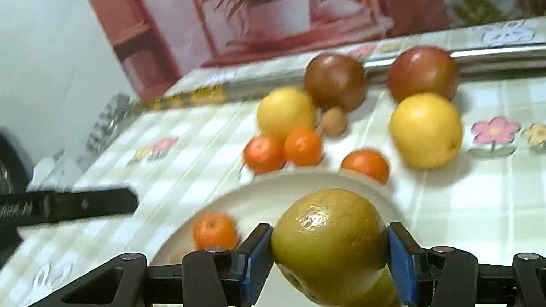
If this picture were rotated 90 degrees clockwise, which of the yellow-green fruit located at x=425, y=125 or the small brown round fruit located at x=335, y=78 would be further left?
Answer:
The yellow-green fruit
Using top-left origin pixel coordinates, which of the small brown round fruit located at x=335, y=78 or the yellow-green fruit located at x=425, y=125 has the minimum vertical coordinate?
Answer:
The small brown round fruit
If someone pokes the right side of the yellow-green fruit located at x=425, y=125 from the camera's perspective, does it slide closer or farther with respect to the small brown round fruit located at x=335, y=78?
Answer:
Closer
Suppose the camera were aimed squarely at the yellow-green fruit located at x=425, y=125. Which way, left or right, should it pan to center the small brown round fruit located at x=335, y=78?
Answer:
Left
